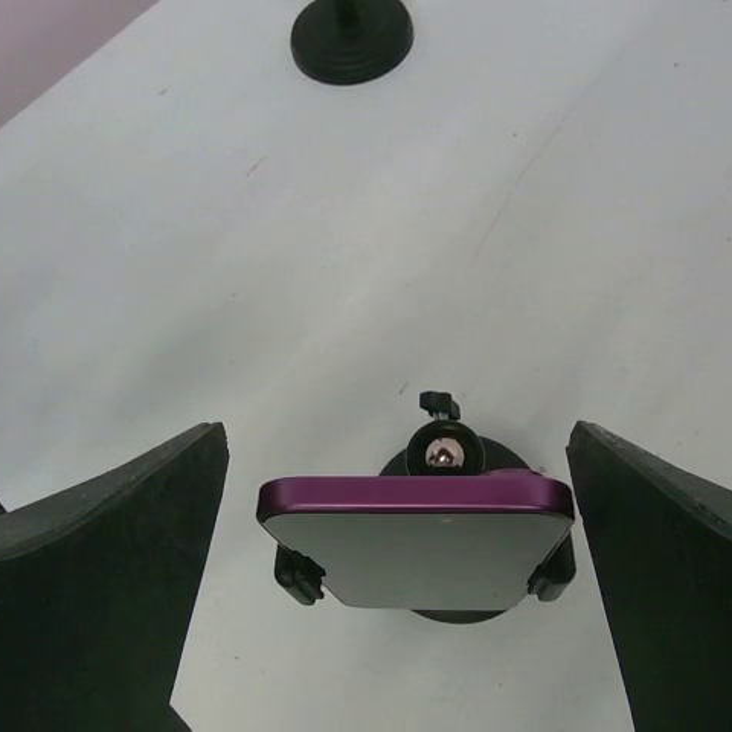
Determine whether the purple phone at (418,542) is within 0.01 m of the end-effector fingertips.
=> nope
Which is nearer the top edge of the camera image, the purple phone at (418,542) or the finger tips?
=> the finger tips
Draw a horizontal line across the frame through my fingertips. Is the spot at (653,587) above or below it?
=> below
